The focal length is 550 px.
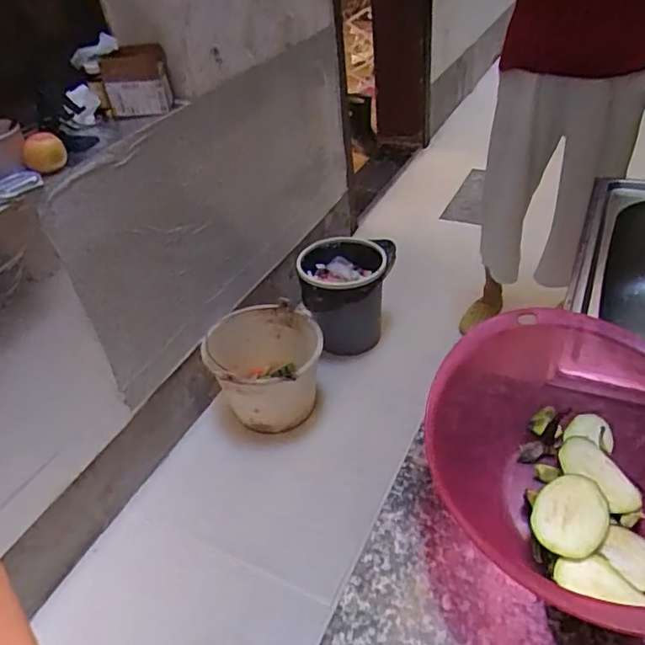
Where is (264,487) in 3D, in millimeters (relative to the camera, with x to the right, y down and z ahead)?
(-149, 427, 1413)

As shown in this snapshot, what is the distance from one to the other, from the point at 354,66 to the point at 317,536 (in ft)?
7.154

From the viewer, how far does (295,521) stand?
1.337 meters

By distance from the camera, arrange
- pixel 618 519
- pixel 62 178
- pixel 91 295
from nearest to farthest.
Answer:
pixel 618 519, pixel 62 178, pixel 91 295

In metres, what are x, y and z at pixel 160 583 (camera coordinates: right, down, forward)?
(-0.370, 0.595, 1.250)

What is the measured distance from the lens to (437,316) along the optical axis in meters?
1.712

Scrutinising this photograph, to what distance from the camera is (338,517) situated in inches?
52.34

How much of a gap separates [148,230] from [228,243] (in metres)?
0.364

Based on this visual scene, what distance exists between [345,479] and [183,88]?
101.5 cm

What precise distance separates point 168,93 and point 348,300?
69.7 cm

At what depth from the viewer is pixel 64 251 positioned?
3.540 ft

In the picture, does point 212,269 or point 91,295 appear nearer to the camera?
point 91,295

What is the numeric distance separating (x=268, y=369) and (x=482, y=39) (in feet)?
6.278

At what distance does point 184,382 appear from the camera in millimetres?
1500

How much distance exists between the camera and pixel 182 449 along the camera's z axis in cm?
150.5

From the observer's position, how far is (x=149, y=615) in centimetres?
121.7

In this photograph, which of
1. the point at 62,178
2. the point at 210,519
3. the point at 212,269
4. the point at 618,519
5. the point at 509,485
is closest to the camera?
the point at 618,519

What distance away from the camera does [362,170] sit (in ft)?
7.810

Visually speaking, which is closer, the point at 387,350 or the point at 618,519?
the point at 618,519

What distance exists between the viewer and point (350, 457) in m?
1.423

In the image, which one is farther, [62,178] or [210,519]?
[210,519]

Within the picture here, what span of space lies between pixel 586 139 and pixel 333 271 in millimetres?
739

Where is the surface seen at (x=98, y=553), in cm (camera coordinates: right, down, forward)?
(-53.5, 55.3, 131.0)
